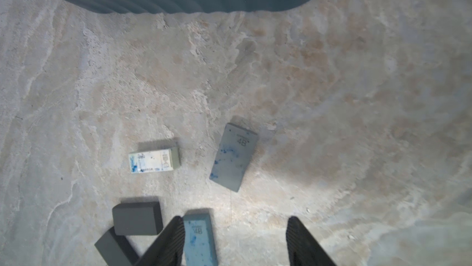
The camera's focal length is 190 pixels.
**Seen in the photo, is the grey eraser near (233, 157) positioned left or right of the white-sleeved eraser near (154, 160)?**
Right.

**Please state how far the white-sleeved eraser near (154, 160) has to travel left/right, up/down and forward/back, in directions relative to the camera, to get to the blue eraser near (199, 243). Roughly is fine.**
Right: 0.04 metres, down: 0.06 metres, back: 0.00 metres.

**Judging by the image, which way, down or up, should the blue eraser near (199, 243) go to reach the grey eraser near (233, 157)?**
Up.

